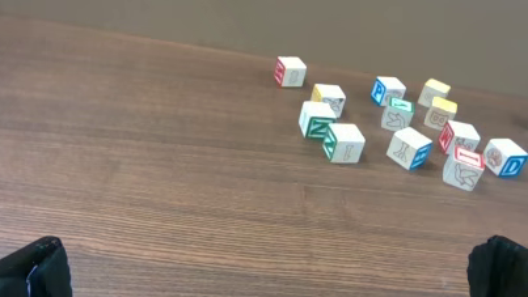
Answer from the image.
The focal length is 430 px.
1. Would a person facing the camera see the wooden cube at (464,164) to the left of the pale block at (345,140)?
yes
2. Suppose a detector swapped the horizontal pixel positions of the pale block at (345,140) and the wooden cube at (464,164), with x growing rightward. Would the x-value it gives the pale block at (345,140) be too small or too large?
too large
